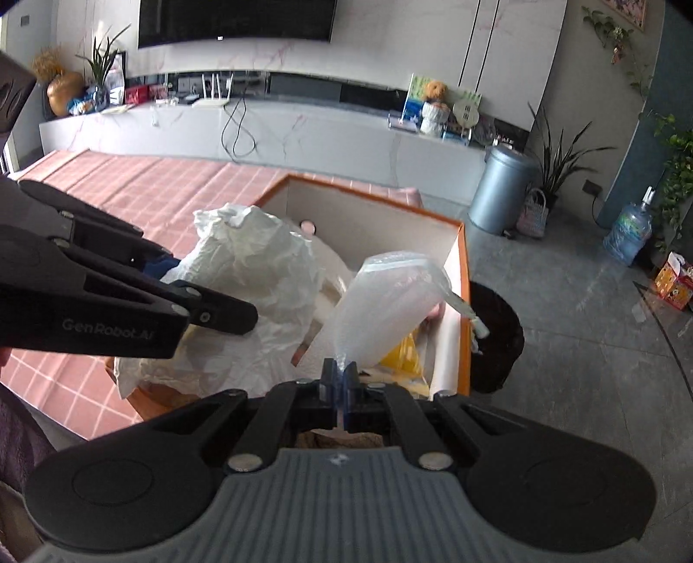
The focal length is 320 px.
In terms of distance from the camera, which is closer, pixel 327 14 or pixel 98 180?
pixel 98 180

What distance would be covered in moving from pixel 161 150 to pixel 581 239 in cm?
264.4

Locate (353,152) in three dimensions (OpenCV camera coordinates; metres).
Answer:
(0.052, -0.682, 1.494)

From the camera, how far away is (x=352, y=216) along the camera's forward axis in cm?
36.6

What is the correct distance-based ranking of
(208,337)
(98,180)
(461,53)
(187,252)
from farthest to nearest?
(461,53)
(98,180)
(187,252)
(208,337)

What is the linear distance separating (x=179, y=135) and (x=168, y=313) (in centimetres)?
183.1

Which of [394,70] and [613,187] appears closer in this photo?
[394,70]

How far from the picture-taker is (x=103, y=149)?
1540mm

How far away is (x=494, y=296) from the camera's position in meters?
0.696

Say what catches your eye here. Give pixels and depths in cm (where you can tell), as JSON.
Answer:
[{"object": "dark round stool", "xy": [496, 338], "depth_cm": 67.2}, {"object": "clear zip pouch", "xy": [390, 312]}]

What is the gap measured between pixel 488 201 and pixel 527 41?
97.1 centimetres

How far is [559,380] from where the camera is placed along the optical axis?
86.8cm

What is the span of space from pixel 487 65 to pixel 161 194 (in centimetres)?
165.4

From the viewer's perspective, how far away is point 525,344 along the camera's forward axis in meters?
0.958

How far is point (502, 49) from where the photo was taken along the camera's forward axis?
118.1 centimetres

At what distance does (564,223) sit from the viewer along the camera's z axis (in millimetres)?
1753

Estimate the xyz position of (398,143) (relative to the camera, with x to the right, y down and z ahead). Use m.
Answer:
(0.268, -0.709, 1.439)

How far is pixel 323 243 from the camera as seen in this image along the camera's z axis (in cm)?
38.2
